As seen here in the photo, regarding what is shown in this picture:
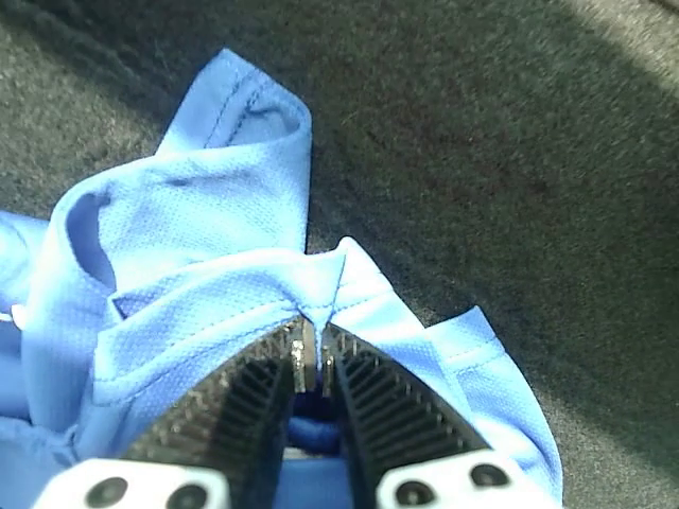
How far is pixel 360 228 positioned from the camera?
0.540 feet

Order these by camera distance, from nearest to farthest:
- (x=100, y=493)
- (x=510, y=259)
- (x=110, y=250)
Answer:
(x=100, y=493), (x=110, y=250), (x=510, y=259)

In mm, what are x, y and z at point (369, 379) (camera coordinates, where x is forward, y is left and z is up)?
(108, -8, -29)

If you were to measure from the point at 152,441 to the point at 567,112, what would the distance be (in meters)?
0.149

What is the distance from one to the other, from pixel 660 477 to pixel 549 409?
0.057 m

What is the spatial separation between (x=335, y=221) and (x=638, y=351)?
0.119m

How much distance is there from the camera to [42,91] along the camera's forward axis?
0.156 m

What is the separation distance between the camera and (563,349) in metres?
0.175

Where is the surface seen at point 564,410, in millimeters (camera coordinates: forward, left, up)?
(181, -86, -61)

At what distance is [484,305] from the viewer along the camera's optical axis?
0.561 feet

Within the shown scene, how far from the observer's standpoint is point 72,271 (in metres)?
0.129

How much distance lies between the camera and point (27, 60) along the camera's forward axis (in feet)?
0.505

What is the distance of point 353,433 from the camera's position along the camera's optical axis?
92 millimetres

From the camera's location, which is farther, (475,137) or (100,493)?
(475,137)

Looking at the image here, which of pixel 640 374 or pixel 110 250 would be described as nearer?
pixel 110 250

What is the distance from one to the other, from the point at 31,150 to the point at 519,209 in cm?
16.4

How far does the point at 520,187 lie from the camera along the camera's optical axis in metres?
0.161

